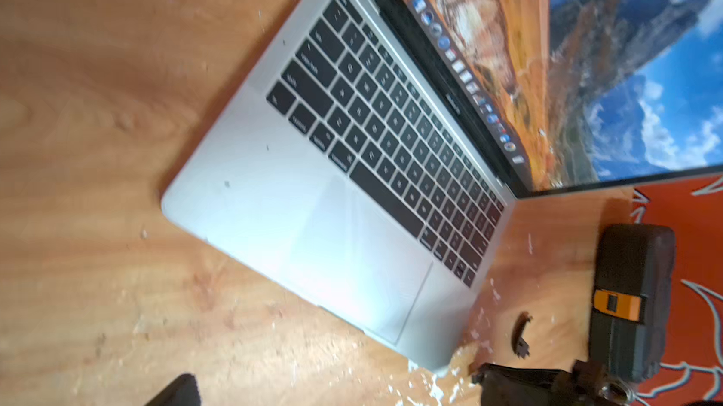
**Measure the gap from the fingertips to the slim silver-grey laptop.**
~22.8 cm

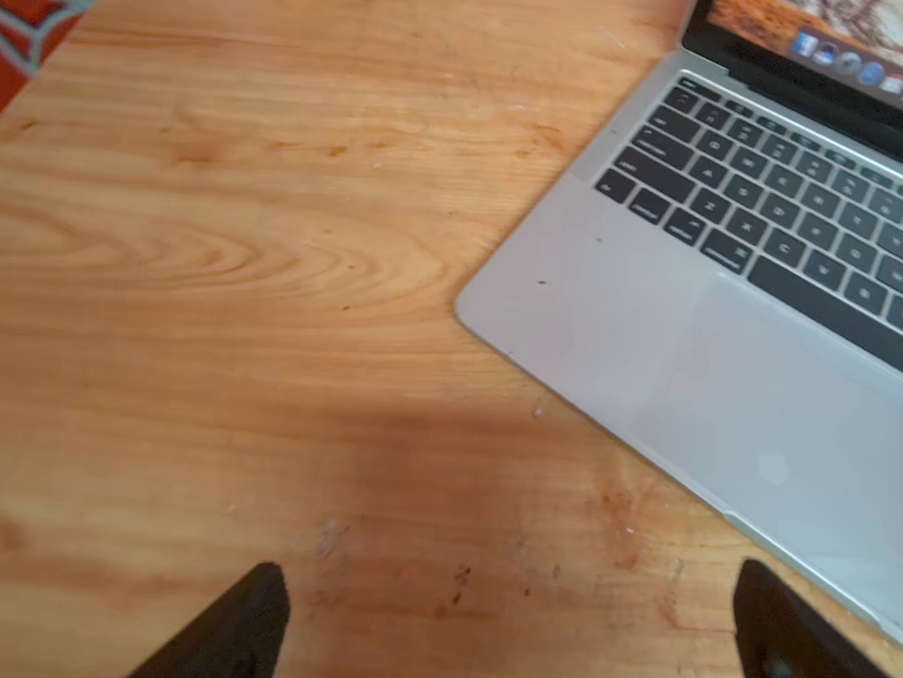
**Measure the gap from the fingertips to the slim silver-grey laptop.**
~19.5 cm

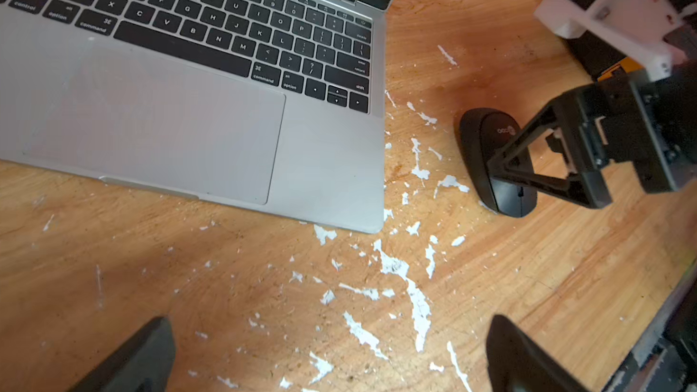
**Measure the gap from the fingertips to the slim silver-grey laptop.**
~22.2 cm

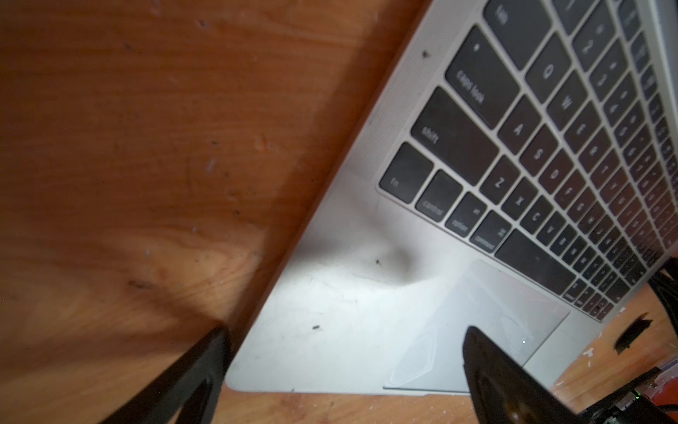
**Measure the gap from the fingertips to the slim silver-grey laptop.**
~8.3 cm

